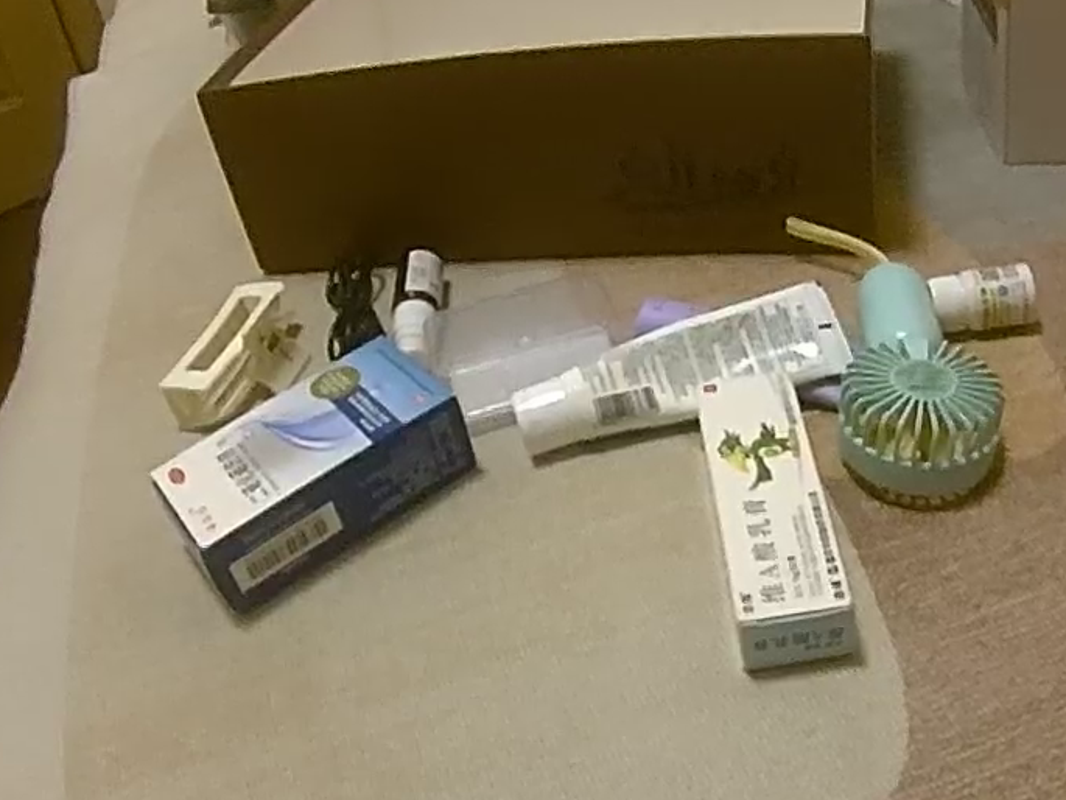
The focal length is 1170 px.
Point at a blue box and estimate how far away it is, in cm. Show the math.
Location: (313, 472)
Endpoints: (190, 547), (444, 386)
Span in the image = √((444 - 190)² + (547 - 386)²) = 301 px
True span ≈ 11.9 cm
Distance from the camera = focal length · true span / span in the image = 1170 · 11.9 / 301 = 46.3 cm
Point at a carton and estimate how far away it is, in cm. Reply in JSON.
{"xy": [780, 526], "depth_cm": 40.3}
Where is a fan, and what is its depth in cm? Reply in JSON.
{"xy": [920, 417], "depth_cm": 41.6}
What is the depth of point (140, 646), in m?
0.443
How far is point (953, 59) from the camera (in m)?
0.702
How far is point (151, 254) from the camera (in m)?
0.672
